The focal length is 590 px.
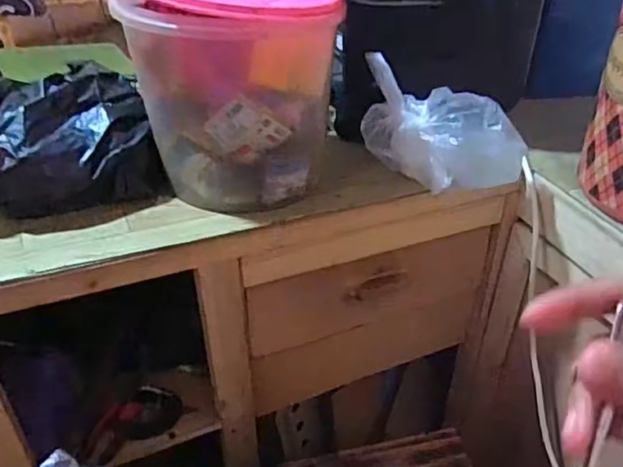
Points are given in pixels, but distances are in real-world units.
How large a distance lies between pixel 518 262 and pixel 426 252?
0.155m

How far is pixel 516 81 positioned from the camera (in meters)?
0.892

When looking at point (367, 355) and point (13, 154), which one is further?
point (367, 355)

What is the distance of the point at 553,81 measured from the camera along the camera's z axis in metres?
1.170

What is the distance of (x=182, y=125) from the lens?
0.714m

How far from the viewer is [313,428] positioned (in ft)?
3.621

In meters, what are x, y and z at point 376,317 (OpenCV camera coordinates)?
(0.116, 0.150, 1.024)

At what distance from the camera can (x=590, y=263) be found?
0.796 metres

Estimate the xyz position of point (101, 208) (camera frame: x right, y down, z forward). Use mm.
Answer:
(-251, -28, 760)

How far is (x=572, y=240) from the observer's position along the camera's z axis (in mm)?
816

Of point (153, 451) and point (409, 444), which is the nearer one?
point (153, 451)

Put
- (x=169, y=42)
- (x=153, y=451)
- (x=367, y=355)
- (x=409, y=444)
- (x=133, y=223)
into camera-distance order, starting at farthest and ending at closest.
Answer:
1. (x=367, y=355)
2. (x=409, y=444)
3. (x=153, y=451)
4. (x=133, y=223)
5. (x=169, y=42)

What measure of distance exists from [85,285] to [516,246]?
63.6 cm

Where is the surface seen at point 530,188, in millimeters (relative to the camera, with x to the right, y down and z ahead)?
(335, -68, 869)

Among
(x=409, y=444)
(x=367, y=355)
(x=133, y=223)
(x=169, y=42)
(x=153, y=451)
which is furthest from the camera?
(x=367, y=355)

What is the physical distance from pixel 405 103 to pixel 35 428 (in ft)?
2.149

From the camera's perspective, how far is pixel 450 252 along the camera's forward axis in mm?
984

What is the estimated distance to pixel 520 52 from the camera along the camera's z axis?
872 millimetres

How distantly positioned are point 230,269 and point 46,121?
10.59 inches

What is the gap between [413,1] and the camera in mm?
828

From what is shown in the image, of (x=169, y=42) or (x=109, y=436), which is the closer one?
(x=169, y=42)

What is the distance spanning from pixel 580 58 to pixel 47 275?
3.319ft

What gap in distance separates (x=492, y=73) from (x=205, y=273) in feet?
1.666
